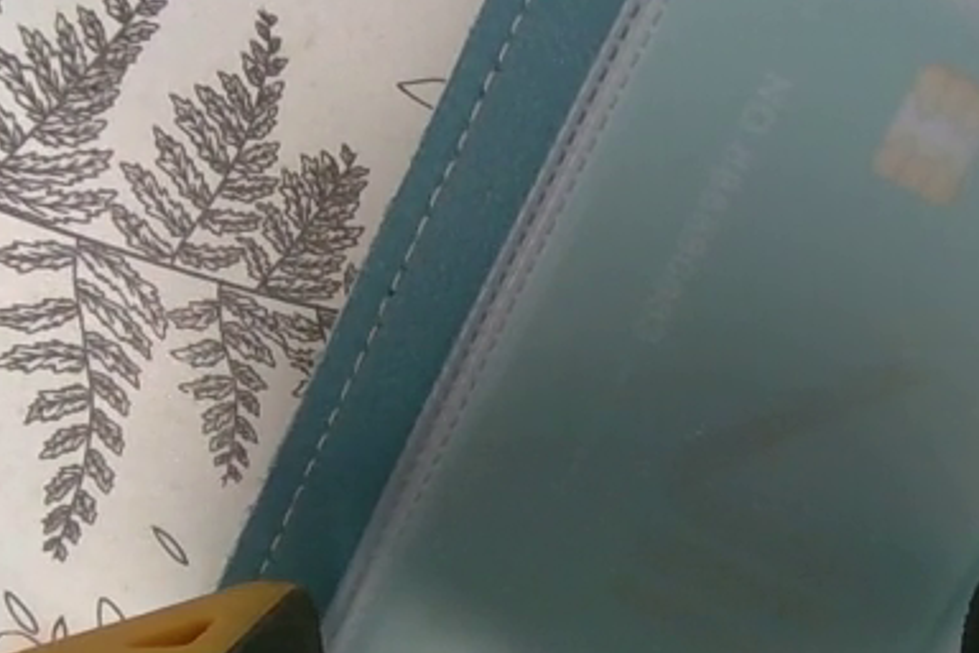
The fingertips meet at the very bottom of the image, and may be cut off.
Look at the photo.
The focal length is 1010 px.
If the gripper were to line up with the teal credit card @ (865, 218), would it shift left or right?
right
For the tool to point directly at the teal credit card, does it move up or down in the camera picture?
up
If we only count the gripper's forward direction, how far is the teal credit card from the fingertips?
1.8 cm
